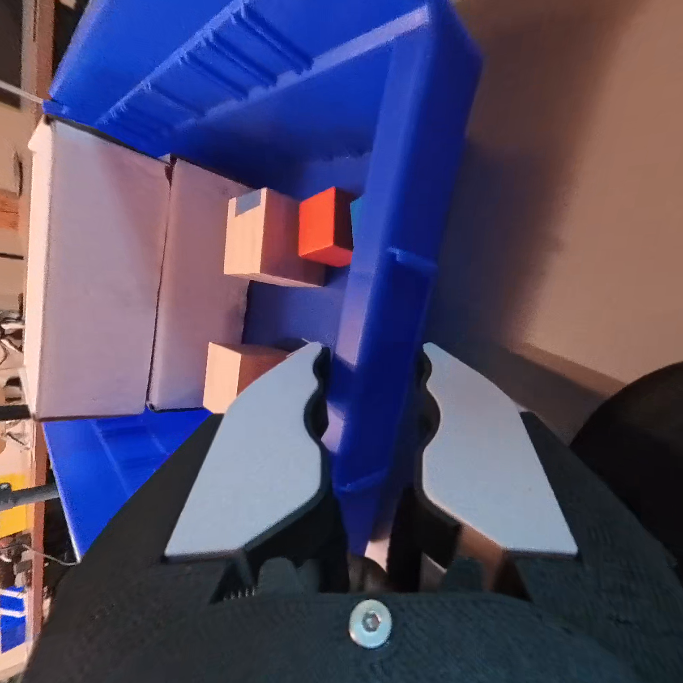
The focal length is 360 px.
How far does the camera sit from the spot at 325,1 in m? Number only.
0.116
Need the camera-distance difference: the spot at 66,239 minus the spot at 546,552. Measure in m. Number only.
0.147
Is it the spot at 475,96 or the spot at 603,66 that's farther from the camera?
spot at 475,96
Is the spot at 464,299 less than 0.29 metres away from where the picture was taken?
Yes
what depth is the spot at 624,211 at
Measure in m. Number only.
0.103
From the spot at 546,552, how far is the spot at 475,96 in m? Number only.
0.158
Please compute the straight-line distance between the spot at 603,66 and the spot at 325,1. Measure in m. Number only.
0.086
